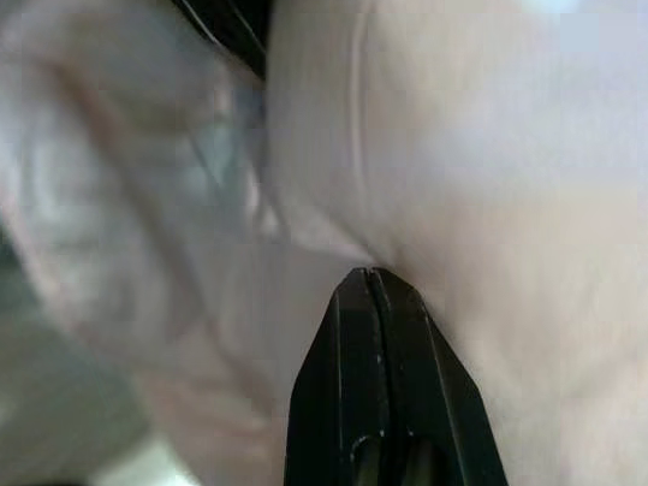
camera depth of the spot at (452, 381) - 0.076 metres
the spot at (360, 279) z distance from camera - 0.094 metres
the spot at (358, 167) / the spot at (372, 428) distance - 0.051 metres
